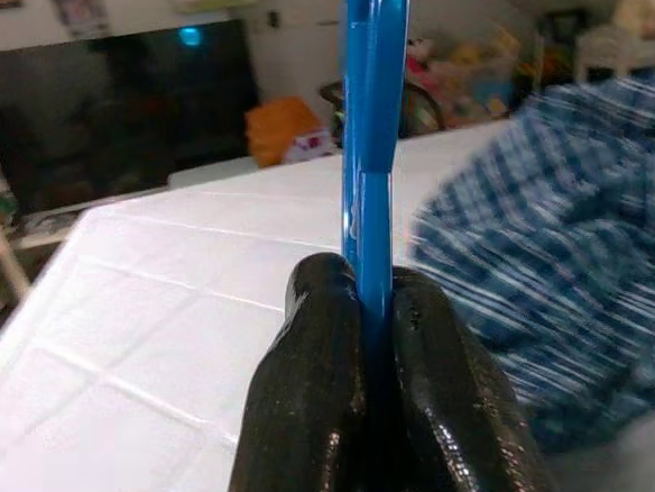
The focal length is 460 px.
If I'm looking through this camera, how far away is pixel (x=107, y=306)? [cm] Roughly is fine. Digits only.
43
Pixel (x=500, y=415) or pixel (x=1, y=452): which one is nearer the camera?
pixel (x=500, y=415)
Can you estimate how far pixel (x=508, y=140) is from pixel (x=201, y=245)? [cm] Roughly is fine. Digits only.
35
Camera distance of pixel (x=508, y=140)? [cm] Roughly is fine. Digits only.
33
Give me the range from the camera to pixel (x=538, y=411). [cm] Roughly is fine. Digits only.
20
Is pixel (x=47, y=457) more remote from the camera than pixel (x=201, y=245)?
No
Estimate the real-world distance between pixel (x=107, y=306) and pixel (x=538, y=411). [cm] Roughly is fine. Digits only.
38
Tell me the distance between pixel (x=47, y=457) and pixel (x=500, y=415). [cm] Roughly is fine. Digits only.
29
